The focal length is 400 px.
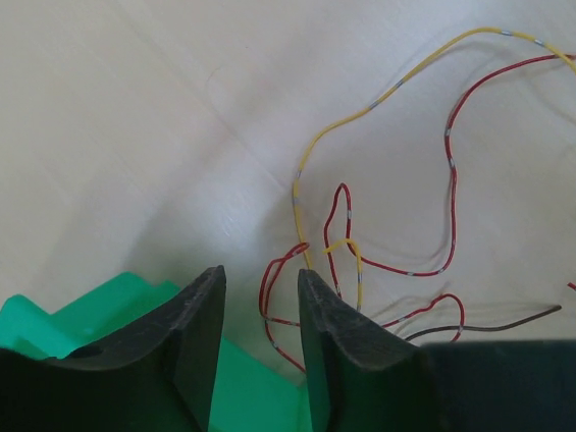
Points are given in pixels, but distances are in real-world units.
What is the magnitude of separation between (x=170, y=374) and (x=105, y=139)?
6.03 inches

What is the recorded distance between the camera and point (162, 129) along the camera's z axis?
19.2 cm

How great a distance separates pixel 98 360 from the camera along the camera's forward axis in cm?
6.5

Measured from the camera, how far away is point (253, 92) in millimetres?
186

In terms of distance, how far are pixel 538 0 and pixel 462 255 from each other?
111 millimetres

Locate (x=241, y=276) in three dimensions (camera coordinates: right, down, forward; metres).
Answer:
(-0.024, 0.031, 0.200)

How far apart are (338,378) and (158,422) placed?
34mm

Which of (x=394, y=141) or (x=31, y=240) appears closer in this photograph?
(x=394, y=141)

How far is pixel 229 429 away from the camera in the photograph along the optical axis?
13.9 cm

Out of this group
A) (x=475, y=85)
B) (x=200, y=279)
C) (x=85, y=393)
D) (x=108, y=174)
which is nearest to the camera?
(x=85, y=393)

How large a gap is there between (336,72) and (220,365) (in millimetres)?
142

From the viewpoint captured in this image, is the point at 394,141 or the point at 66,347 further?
the point at 394,141

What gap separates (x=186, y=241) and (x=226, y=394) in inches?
3.04

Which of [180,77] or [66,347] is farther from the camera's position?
[180,77]

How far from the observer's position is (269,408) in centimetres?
17.0

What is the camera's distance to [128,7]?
185 mm

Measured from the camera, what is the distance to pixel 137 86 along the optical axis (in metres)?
0.190

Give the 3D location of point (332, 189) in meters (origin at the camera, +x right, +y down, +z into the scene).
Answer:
(0.021, -0.013, 0.189)

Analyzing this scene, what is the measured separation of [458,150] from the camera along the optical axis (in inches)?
7.15

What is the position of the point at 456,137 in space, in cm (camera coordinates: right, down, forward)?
(7.5, -3.5, 18.1)

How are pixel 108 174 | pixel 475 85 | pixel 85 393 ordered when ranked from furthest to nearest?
1. pixel 108 174
2. pixel 475 85
3. pixel 85 393

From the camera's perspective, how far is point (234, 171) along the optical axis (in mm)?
192

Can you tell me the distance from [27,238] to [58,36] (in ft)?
0.343
